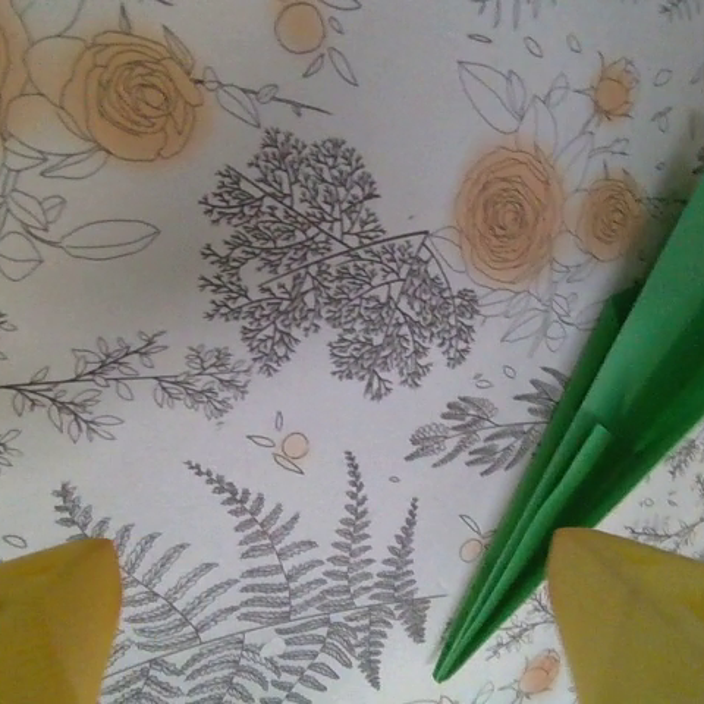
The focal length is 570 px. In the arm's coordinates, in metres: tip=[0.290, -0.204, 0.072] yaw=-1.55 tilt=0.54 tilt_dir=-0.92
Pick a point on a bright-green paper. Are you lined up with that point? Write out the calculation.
Bright-green paper: at (675, 341)
Where the gripper would land: (235, 462)
Gap right in the picture ≈ 0.151 m
Gap up in the picture ≈ 0.022 m
Picture right, in the arm's axes = (cos(yaw), sin(yaw)) = (cos(-1.55), sin(-1.55)) = (0.021, -1.000)
Picture up, in the arm's axes = (-sin(yaw), cos(yaw)) = (1.000, 0.021)
Move = gap right × picture right + gap up × picture up = 0.151 × (0.021, -1.000) + 0.022 × (1.000, 0.021) = (0.025, -0.151) m
Target = tip + move = (0.290, -0.204) + (0.025, -0.151) = (0.315, -0.355) m
Distance to move = √(0.025² + (-0.151)²) = 0.153 m
Lined up (within 0.02 m)? 0.153 ≥ 0.02, so no
